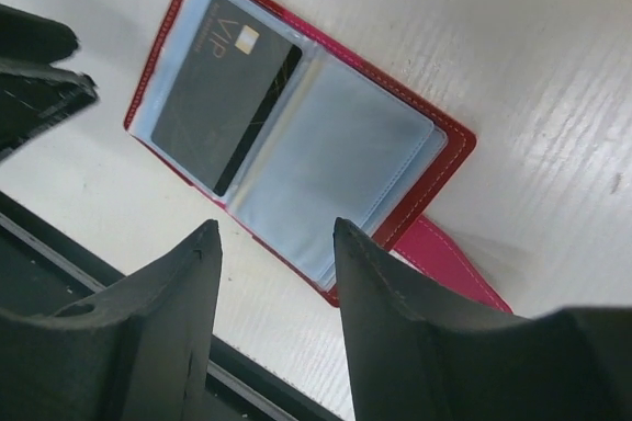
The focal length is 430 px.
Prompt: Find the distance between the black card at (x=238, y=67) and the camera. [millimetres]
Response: roughly 202 mm

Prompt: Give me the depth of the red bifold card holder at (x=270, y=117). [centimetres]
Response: roughly 20.0 cm

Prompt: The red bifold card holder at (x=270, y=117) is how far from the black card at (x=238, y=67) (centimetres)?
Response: roughly 2.8 cm

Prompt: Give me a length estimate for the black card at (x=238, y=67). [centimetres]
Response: roughly 8.4 cm

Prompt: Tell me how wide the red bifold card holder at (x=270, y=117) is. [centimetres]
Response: roughly 9.9 cm

